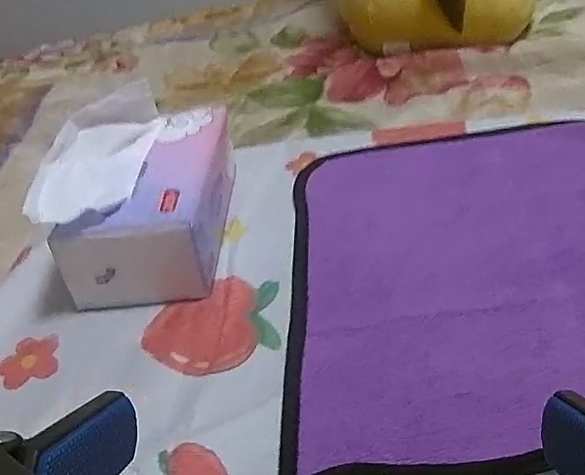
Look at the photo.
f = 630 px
### Along the viewing direction, how far away is the point at (197, 34)? Reply in plain English.
Looks like 86.1 cm.

### Determine the distance from the point at (187, 463) to the point at (197, 34). Reply in plain English.
My estimate is 71.6 cm.

### camera to the point at (283, 394) distance pls
Reply in plain English.
About 28.8 cm.

### Between the point at (187, 463) and the point at (197, 281), which is further from where the shot was taken? Reply in plain English.
I'd go with the point at (197, 281).

### Quick one: depth of the point at (72, 8)? Reply in plain English.
That's 161.4 cm.

